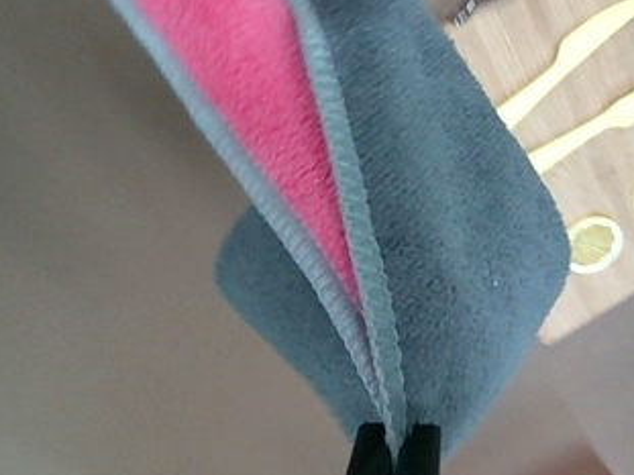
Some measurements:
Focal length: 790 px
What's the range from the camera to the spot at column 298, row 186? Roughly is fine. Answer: Around 168 mm
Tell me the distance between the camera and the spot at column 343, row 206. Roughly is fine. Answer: Around 166 mm
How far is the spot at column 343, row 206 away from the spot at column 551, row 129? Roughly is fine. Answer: Around 502 mm
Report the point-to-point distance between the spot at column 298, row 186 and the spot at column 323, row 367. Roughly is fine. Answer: Around 43 mm
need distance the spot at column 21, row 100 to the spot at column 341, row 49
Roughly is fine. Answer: Around 429 mm
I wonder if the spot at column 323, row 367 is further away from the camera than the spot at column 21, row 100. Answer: No
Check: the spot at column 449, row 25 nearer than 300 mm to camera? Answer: No
